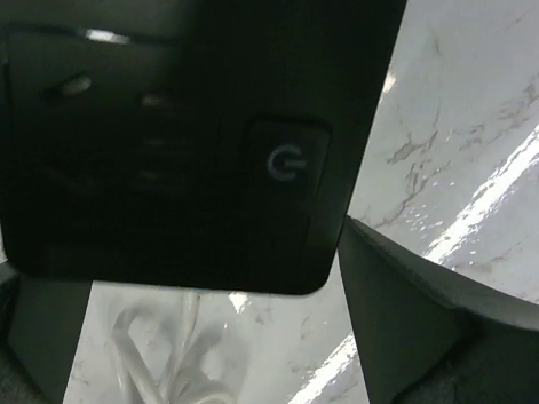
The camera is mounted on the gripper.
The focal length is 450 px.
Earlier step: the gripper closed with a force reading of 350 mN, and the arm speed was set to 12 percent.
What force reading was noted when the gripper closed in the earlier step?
350 mN
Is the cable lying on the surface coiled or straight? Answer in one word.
Coiled
Work out how far the point at (181, 104) is from the camera's viewpoint. Measure in mm.
roughly 66 millimetres
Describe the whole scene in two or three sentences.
A dark, boxy device with a power symbol on it fills much of the upper left, close to the camera. Dark gripper fingers show on either side, and below is a shiny white surface with grey marble-like veins and bright reflections. A white cable lies in loops near the bottom.
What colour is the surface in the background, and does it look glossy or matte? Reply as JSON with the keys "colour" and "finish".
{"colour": "white", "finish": "glossy"}
